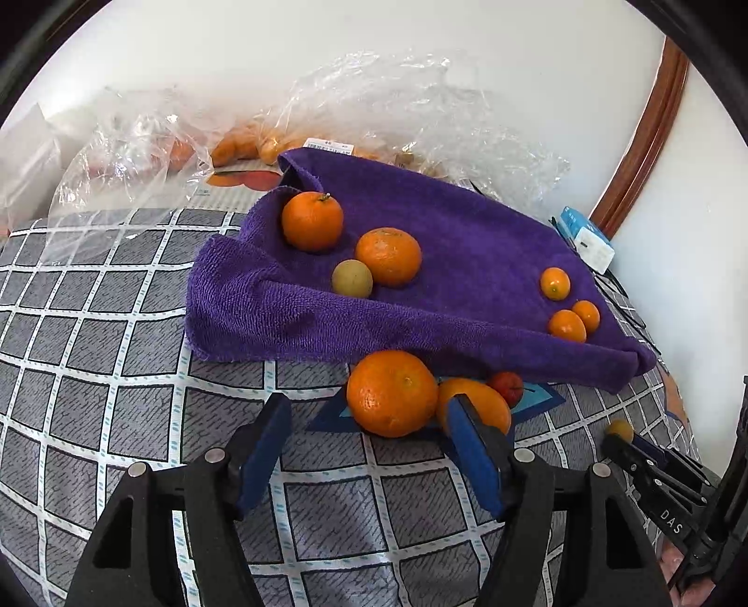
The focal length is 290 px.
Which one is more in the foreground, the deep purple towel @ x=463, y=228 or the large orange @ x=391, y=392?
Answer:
large orange
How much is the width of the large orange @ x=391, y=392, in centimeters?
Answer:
3.8
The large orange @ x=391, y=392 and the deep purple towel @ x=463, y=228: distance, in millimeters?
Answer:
231
